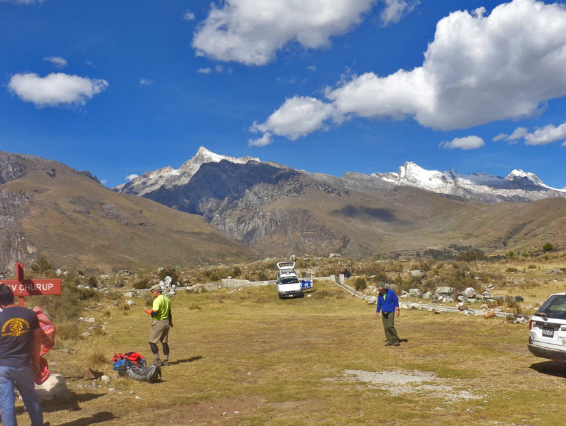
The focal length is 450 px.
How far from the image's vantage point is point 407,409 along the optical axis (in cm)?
867

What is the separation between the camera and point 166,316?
42.9 ft

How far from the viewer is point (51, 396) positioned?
9165mm

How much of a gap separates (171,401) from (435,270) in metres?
37.6

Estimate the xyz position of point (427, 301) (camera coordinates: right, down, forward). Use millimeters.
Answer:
(9101, 5623, 28722)

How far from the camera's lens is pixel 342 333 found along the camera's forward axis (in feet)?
63.3

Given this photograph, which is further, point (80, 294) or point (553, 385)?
point (80, 294)

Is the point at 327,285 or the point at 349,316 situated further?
the point at 327,285

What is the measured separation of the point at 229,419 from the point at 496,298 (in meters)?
23.8

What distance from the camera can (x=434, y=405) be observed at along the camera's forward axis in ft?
29.4

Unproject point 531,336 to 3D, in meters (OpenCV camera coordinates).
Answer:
(6.10, 3.05, 11.22)

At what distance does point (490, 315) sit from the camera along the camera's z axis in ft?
66.8

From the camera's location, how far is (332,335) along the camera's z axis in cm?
1882

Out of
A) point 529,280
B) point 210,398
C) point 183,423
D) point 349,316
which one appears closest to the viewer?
point 183,423

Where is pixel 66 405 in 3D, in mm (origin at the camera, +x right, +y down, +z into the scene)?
(-4482, 3978, 9231)

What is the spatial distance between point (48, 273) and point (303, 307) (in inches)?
730

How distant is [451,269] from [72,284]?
109 ft

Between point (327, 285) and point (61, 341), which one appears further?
point (327, 285)

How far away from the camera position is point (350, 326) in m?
21.4

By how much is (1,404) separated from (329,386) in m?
6.82

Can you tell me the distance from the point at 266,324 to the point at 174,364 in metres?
9.76

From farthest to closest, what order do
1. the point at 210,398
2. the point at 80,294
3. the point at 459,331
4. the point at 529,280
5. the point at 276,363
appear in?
1. the point at 529,280
2. the point at 80,294
3. the point at 459,331
4. the point at 276,363
5. the point at 210,398

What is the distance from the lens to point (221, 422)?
833 centimetres
